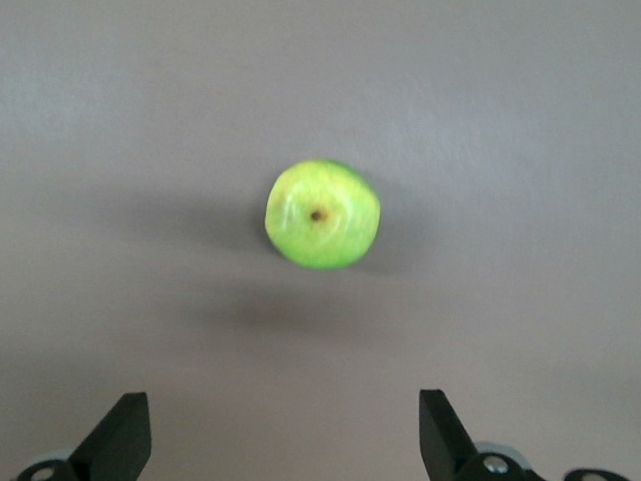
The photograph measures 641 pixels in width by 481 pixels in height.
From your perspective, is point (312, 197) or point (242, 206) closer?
point (312, 197)

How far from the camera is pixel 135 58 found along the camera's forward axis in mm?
359

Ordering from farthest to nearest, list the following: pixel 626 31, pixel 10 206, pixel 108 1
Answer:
pixel 10 206
pixel 108 1
pixel 626 31

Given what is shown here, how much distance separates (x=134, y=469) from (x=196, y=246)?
0.248 metres

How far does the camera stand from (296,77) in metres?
0.350

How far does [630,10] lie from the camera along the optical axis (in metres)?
0.323

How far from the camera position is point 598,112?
0.333 meters

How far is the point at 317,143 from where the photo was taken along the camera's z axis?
0.354m

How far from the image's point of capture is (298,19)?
0.344 meters

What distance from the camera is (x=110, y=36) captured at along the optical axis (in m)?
0.359

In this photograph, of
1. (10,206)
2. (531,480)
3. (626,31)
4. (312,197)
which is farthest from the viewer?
(10,206)

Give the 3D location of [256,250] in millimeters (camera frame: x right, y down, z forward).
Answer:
(-51, 7, 369)

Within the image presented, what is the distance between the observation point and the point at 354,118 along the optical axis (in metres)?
0.350

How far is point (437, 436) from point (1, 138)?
41.5 centimetres

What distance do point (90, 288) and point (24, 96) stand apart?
167 mm

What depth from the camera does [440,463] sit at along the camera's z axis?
0.406 feet

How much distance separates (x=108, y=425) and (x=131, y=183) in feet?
0.924

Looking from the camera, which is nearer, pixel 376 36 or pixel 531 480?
pixel 531 480

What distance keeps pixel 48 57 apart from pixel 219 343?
27.3 cm

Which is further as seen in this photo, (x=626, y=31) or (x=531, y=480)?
(x=626, y=31)

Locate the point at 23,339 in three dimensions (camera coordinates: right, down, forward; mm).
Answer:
(-260, 86, 397)

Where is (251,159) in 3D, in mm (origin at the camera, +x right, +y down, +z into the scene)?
(-55, -64, 361)

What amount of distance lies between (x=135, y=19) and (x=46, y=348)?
0.942 ft
